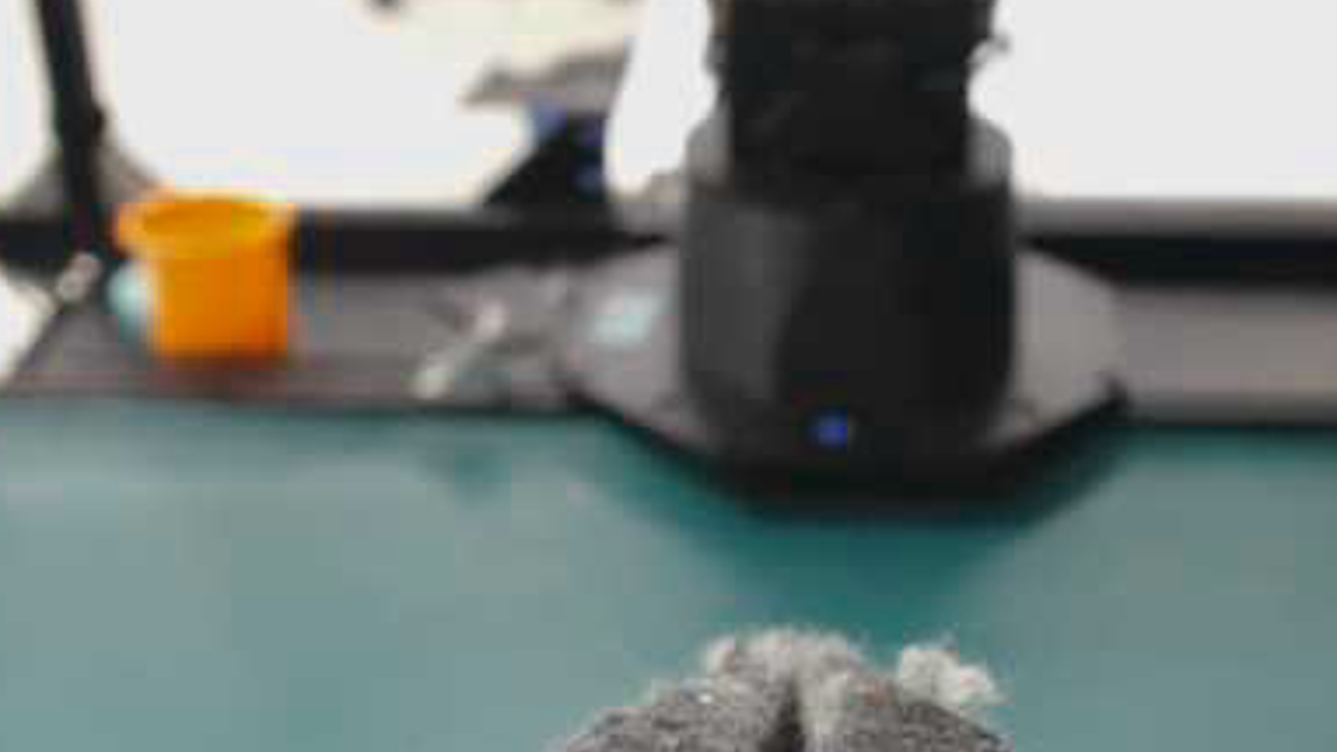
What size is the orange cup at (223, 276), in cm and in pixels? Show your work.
True size ≈ 5.3 cm
Opposite edges: (148, 276), (292, 276)
Size in the image = 292 - 148 = 144 px
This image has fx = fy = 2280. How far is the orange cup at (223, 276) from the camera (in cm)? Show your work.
Distance from the camera = focal length · true size / size in the image = 2280 · 5.3 / 144 = 83.9 cm
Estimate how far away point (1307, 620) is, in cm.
72.1
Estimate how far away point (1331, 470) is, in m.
0.810
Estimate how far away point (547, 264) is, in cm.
95.2
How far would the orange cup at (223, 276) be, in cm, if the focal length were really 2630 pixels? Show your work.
Distance from the camera = focal length · true size / size in the image = 2630 · 5.3 / 144 = 96.8 cm
